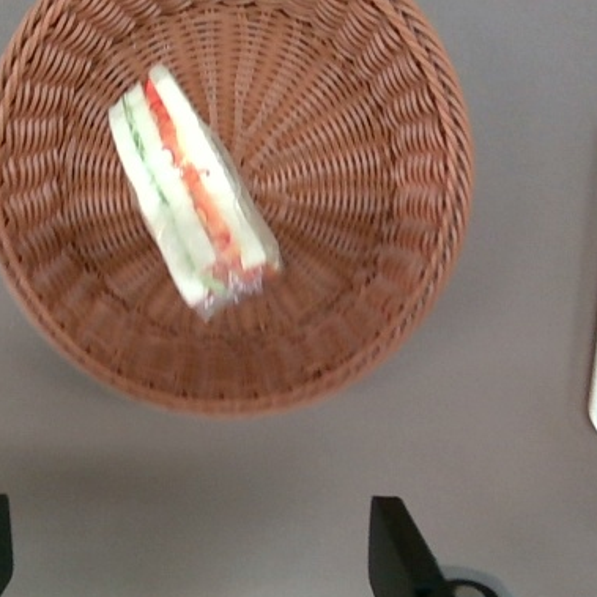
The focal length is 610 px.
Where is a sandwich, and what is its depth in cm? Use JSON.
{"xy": [188, 192], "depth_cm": 32.0}
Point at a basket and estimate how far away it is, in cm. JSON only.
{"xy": [394, 284], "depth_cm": 39.9}
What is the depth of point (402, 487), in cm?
49.3
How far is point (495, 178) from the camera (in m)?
0.415
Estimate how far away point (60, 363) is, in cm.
45.5
